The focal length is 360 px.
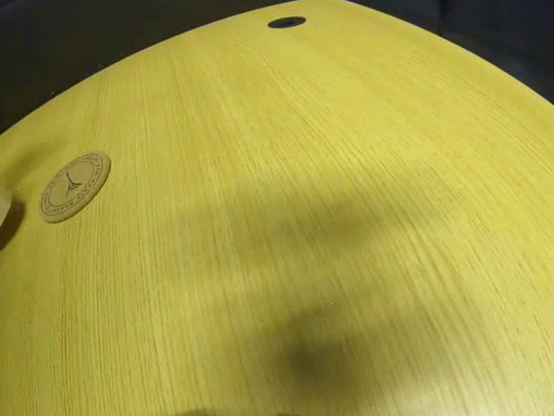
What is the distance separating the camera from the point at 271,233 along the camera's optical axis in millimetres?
210

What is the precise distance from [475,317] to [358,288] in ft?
0.215

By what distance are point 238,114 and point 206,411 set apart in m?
0.264

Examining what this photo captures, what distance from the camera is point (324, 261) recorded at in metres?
0.189

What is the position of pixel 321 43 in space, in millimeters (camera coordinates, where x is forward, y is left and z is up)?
(371, -61, 224)

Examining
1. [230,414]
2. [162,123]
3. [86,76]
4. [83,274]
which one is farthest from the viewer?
[86,76]

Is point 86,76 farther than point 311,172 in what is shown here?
Yes

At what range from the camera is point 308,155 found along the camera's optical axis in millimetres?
248

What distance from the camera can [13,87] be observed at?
0.431 m

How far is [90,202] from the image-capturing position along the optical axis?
279mm

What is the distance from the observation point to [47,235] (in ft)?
0.875

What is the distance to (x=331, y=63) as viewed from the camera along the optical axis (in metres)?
0.332

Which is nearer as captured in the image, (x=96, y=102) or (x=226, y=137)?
(x=226, y=137)

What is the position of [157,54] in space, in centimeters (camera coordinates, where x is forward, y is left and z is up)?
(47.4, 16.6, 28.0)

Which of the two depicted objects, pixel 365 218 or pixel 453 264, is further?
pixel 365 218

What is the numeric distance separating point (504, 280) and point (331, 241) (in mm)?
103

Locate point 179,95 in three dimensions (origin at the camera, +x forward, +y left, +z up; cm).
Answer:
(36.2, 10.1, 14.7)

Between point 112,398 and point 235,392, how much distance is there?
0.258 ft

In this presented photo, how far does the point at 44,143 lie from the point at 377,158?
419mm

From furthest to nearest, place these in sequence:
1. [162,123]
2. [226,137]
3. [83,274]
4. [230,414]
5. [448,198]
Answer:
[162,123]
[226,137]
[83,274]
[448,198]
[230,414]

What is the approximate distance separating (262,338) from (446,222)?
12.8cm

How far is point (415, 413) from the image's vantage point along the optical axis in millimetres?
125

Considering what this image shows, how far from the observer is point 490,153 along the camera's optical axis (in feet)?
0.704
